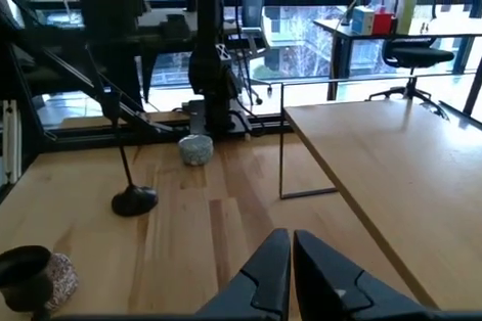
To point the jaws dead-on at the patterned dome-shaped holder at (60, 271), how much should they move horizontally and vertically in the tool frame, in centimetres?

It's 23.1 centimetres left and 15.7 centimetres down in the gripper's frame.

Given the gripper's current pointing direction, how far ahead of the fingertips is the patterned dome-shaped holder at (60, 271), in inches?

8.0 inches more.

